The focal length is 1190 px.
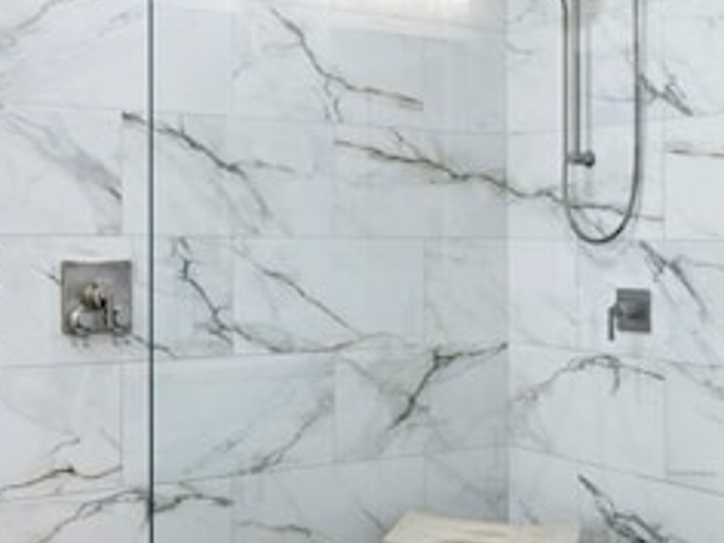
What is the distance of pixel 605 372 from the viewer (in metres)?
1.67

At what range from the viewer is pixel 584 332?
169 centimetres

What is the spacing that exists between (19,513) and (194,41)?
1372 mm

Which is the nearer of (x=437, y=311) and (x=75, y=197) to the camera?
(x=437, y=311)

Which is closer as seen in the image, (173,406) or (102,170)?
(173,406)

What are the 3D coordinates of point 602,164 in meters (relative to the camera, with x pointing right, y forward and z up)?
(0.33, 1.64, 0.15)

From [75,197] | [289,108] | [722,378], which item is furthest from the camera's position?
[75,197]

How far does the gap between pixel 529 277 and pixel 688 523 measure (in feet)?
1.31

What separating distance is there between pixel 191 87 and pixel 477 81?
20.1 inches

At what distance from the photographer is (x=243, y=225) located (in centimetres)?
195

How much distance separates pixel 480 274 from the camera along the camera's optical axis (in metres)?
1.79

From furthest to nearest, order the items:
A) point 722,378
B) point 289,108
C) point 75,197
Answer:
point 75,197
point 289,108
point 722,378

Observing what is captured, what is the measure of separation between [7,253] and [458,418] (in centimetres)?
143

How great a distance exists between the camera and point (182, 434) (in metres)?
1.99

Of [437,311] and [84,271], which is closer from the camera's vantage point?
[437,311]

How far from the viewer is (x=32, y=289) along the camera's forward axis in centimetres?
282

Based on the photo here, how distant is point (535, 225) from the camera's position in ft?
5.64

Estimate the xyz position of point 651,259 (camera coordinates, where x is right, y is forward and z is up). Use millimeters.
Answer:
(388, 1618, 16)

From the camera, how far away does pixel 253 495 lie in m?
1.93

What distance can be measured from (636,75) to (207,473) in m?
0.94

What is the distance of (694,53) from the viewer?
1.58 m

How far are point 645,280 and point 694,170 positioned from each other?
161mm

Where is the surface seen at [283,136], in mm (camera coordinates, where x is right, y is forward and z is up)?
(-128, 1915, 218)
